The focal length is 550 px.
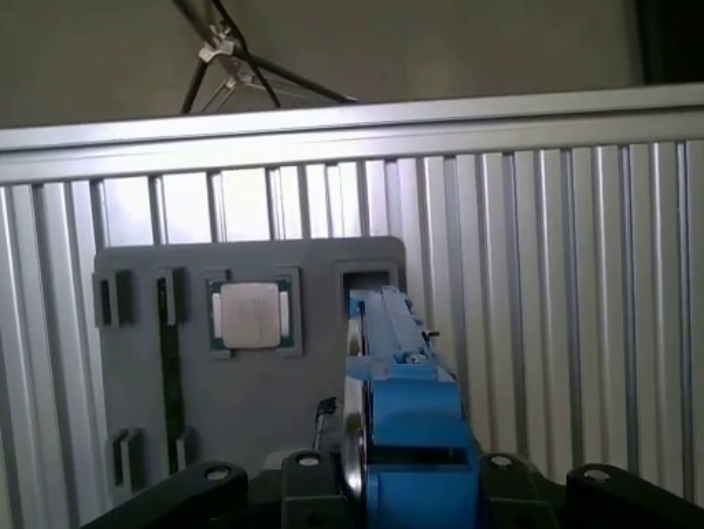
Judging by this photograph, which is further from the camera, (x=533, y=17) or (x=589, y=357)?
(x=533, y=17)

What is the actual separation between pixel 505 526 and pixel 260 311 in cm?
27.7

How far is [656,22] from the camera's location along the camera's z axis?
1.12m

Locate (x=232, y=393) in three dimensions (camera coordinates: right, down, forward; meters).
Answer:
(-0.080, 0.086, 0.364)

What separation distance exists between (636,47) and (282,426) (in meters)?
1.19

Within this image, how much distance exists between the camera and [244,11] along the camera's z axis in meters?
1.15

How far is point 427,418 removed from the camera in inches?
4.60

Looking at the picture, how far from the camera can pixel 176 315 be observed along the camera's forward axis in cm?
34.7

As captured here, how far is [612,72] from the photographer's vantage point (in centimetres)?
116.6

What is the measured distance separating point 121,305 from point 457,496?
11.68 inches

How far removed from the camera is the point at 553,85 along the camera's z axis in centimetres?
116.9

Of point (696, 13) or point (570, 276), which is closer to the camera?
point (570, 276)

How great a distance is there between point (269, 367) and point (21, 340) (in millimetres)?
171

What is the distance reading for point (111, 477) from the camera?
34.2cm

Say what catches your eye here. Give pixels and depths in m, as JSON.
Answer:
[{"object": "disk", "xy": [402, 390], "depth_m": 0.121}, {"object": "fixture", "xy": [155, 337], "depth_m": 0.353}]

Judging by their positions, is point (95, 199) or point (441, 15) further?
point (441, 15)

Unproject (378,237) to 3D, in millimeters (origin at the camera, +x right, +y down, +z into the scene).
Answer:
(17, -18, 366)

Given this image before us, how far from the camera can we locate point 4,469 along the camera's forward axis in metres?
0.37
